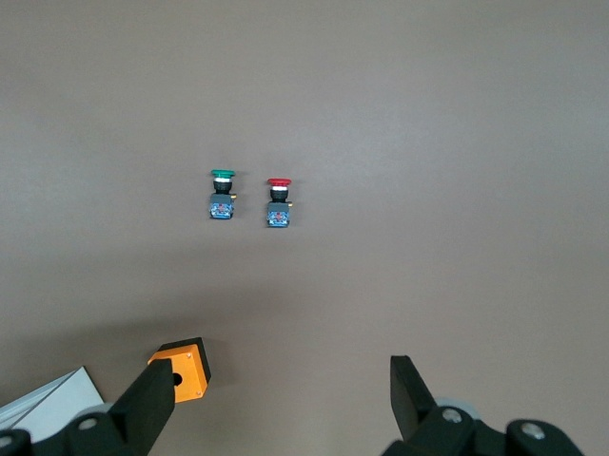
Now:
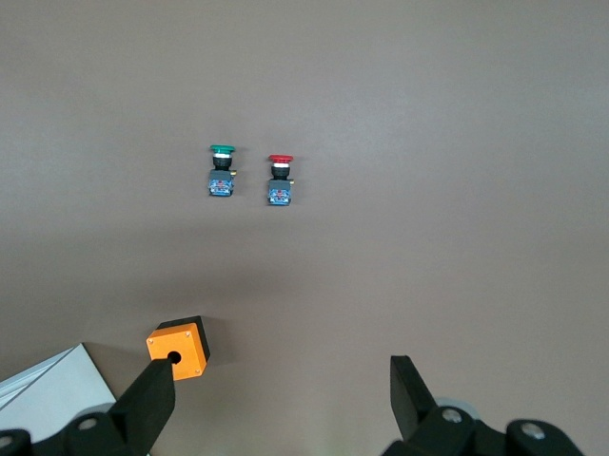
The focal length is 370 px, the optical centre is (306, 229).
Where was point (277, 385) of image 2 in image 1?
[278, 406]
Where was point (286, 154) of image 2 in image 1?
[285, 177]
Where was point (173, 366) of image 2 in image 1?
[174, 388]
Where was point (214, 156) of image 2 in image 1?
[215, 180]
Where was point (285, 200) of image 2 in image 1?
[284, 222]
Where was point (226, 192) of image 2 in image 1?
[227, 215]
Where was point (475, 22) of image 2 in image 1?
[462, 50]
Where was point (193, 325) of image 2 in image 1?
[194, 346]
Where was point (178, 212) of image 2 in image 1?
[180, 235]
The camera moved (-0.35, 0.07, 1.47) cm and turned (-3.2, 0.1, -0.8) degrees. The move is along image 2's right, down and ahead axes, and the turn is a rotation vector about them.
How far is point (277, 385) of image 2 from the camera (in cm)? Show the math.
Match in image 1: (278, 406)
Lens distortion: small
With the camera's turn undone = (278, 406) rotated by (3.2, -0.1, 0.8) degrees = (276, 381)
Parallax in y = 381 - 385 = -4 px, too small to triangulate
Estimated depth ~ 66.2 cm
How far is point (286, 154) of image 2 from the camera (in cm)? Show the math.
Match in image 1: (285, 177)
Lens distortion: small
With the camera's turn undone = (285, 177) rotated by (3.2, -0.1, 0.8) degrees = (285, 155)
Parallax in x = 285 - 286 = -1 px, too small to triangulate
Estimated depth ~ 59.5 cm
